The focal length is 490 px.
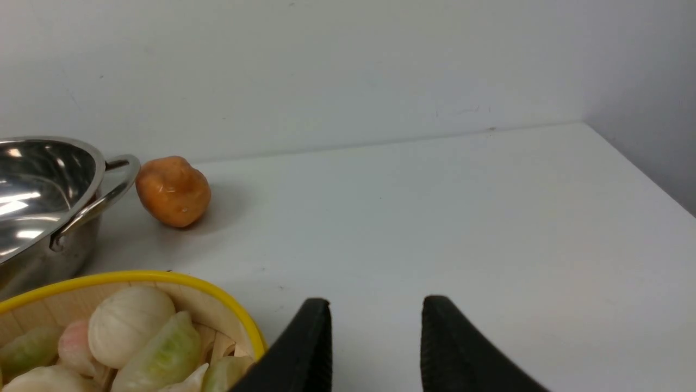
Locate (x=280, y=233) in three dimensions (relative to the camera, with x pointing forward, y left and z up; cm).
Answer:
(44.6, 7.0, -2.6)

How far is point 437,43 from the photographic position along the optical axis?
20.49 inches

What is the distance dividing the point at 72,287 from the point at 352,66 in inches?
13.59

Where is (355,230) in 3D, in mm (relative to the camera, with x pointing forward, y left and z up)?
(436, 3, -23)

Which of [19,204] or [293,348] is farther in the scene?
[19,204]

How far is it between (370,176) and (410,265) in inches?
5.95

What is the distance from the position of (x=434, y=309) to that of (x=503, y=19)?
1.544 feet

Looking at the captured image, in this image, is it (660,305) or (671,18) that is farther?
(671,18)

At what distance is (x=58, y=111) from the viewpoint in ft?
1.852

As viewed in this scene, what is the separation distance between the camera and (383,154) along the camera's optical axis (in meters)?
0.553

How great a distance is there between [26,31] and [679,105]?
28.20 inches

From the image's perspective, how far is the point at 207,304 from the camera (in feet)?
0.995

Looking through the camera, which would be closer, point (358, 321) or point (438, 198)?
point (358, 321)

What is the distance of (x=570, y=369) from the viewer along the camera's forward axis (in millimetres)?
297

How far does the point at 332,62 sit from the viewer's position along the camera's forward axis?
20.92 inches

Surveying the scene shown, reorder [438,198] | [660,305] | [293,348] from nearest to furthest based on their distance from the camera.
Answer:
[293,348], [660,305], [438,198]

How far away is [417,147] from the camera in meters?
0.557

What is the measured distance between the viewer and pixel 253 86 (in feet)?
1.797

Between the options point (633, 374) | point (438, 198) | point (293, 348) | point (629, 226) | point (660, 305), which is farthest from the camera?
point (438, 198)

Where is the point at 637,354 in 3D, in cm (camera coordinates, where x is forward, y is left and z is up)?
(30.1, -16.9, -9.1)

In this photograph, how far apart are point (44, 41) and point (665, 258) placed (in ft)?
2.004

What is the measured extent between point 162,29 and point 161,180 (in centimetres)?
18.0

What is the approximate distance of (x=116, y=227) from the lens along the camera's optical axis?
0.484 metres
